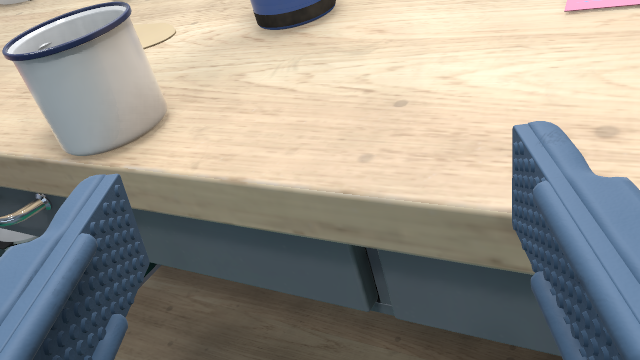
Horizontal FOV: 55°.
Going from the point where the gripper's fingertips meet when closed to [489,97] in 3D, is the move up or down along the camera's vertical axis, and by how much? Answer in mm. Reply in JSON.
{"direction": "up", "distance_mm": 52}

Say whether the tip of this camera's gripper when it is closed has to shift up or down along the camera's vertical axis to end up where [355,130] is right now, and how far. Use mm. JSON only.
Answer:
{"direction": "up", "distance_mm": 34}

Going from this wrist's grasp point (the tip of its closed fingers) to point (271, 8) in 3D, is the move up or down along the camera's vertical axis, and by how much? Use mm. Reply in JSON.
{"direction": "up", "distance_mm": 155}

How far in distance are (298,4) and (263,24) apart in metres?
0.04

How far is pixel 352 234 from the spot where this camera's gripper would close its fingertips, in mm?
175

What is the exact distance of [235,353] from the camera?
1137 millimetres

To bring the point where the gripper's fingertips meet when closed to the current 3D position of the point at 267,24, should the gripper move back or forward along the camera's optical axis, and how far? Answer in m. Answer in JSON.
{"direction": "forward", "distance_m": 0.395}

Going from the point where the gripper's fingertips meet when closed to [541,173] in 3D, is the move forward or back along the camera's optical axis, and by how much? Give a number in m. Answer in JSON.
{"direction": "back", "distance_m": 0.031}

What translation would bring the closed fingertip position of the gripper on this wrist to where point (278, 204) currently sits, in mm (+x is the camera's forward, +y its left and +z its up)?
(188, 23, -9)

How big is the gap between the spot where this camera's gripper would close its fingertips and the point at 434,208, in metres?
0.14

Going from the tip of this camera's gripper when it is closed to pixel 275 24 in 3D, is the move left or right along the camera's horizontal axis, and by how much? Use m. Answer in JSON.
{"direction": "left", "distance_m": 0.039}

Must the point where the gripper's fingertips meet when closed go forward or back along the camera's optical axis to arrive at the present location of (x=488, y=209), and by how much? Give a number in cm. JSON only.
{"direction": "forward", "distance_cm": 12.0}

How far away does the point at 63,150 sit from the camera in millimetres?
438

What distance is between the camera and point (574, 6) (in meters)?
0.42

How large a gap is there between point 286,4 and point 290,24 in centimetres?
1.8

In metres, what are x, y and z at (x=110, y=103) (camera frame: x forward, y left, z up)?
(0.406, 0.139, 0.051)

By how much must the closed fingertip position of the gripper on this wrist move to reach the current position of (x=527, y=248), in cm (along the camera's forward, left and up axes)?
(-1.5, -4.7, -1.1)

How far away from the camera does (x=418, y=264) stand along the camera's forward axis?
0.40 metres

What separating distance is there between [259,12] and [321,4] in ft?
0.18

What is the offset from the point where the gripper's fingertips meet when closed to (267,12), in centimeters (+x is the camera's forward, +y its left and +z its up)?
(38.7, 4.6, 15.3)
